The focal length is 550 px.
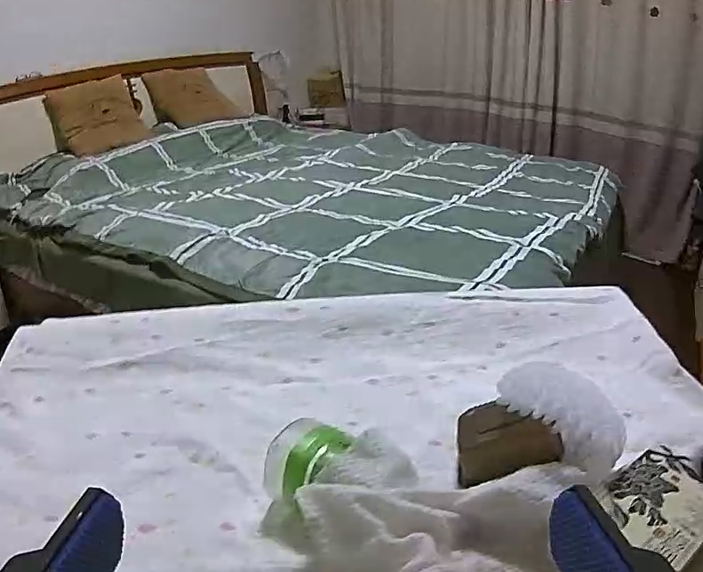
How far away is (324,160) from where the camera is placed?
2109 millimetres

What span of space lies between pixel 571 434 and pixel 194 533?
23.0 cm

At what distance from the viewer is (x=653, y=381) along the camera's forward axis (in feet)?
1.424

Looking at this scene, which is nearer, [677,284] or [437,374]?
[437,374]

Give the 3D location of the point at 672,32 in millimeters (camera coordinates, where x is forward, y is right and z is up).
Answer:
(2363, 1730, 1420)

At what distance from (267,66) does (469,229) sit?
2.396m

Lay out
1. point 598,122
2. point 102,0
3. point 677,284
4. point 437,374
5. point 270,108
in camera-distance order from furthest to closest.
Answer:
point 270,108
point 598,122
point 677,284
point 102,0
point 437,374

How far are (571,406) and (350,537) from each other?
151 millimetres

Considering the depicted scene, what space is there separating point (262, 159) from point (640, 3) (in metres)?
2.214

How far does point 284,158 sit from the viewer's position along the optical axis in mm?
2168

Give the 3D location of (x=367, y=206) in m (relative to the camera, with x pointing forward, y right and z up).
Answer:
(1.520, 0.045, 0.221)

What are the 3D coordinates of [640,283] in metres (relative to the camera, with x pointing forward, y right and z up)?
(2.499, 1.461, 0.047)

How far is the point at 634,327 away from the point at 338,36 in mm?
3389

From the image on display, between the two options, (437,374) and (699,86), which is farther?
(699,86)

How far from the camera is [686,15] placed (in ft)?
7.486

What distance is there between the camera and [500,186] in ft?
5.895

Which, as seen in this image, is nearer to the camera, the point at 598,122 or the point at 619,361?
the point at 619,361

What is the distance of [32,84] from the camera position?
6.456 feet

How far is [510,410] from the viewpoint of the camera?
0.298 meters

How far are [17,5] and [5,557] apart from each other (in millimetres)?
2457

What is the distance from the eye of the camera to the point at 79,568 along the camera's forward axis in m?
0.081

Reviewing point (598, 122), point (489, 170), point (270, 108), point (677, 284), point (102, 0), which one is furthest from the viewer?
point (270, 108)

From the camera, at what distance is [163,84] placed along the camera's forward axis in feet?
8.157
